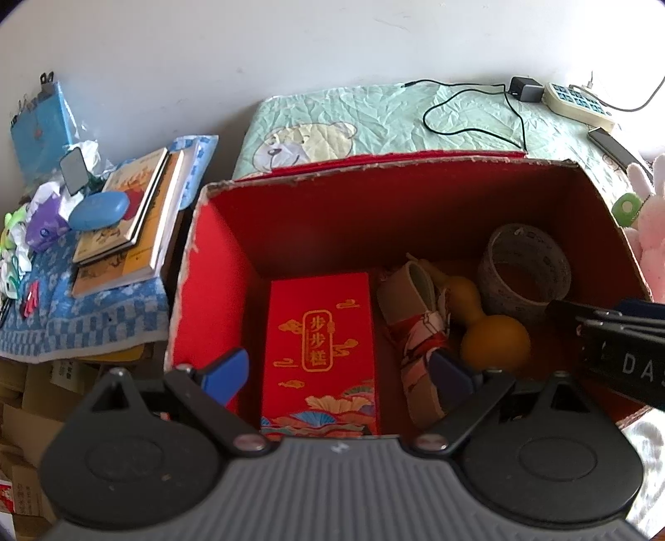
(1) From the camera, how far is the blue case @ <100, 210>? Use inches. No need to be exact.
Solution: 14 in
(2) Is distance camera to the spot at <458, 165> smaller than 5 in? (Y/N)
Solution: N
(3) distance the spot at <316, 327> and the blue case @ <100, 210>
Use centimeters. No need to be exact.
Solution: 38 cm
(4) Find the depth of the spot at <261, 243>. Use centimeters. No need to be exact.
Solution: 26 cm
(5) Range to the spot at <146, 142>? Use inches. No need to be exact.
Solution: 22 in
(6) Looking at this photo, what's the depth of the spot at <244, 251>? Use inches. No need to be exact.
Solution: 10 in
